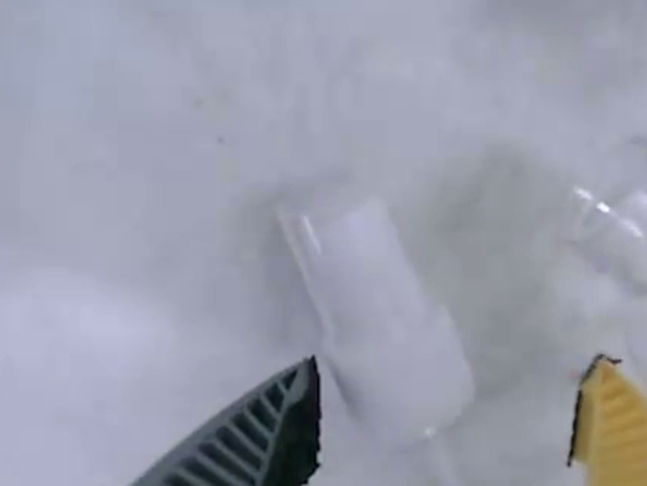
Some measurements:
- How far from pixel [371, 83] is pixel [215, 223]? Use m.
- 0.037 m
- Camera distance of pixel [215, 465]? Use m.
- 0.097 m
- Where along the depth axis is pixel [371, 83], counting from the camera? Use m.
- 0.113 m
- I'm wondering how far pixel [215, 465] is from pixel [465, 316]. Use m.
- 0.057 m
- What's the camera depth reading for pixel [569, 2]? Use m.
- 0.107 m
